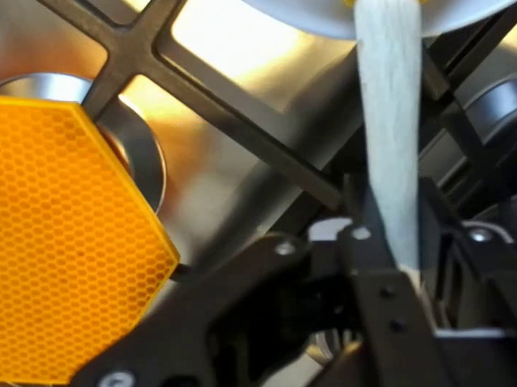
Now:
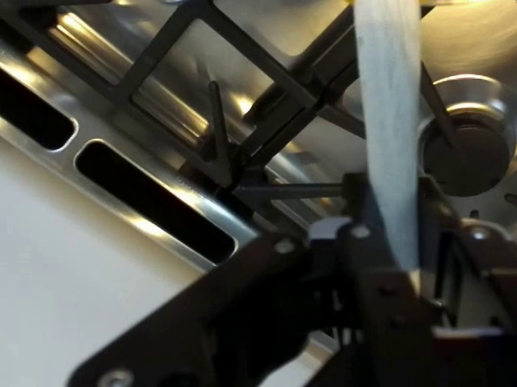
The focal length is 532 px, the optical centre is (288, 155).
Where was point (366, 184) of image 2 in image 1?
on the gripper
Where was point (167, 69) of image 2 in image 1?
out of view
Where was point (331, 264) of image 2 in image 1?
on the gripper
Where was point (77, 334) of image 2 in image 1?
out of view
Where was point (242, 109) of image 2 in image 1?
out of view
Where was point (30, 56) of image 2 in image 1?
out of view
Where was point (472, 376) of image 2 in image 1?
on the gripper
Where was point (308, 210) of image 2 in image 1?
out of view
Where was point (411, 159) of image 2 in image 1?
moved
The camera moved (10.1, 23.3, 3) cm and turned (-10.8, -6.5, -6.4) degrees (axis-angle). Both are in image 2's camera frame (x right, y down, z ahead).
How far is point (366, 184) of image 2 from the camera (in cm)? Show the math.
Same point in image 1: it moves with the camera, so can't triangulate
Depth by eye ≈ 15.8 cm
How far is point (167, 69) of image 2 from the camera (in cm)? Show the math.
Same point in image 1: out of view, so can't triangulate
Depth by eye ≈ 41.4 cm
